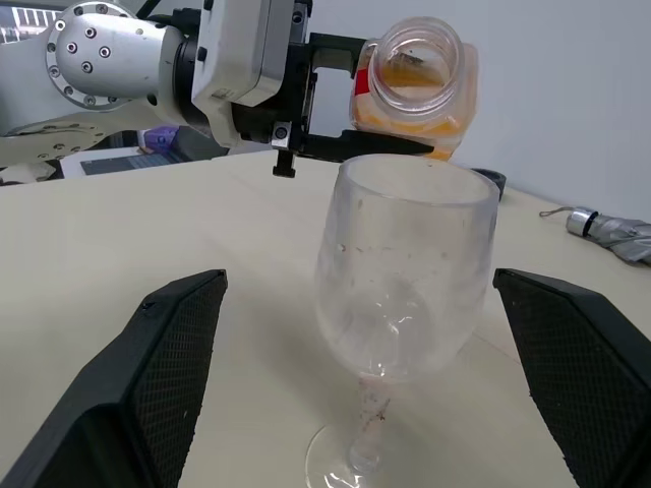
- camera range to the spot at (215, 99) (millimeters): 178
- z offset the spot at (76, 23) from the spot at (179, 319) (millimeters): 136
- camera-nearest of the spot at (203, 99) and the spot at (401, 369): spot at (401, 369)
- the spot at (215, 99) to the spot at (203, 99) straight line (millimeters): 5
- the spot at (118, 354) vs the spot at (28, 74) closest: spot at (118, 354)
